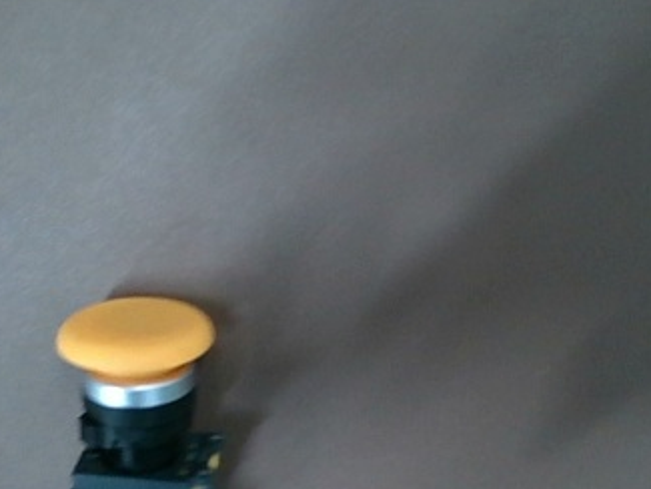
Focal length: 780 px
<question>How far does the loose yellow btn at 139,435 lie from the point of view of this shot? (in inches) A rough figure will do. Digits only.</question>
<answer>7</answer>
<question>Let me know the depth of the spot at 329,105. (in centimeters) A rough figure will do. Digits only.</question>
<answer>20</answer>
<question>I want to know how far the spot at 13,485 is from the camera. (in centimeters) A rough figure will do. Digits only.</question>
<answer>23</answer>
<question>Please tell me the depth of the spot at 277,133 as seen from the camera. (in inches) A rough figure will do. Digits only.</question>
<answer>8</answer>
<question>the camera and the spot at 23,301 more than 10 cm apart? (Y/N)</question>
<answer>Y</answer>
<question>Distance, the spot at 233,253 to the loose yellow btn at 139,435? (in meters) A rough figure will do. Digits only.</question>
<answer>0.05</answer>
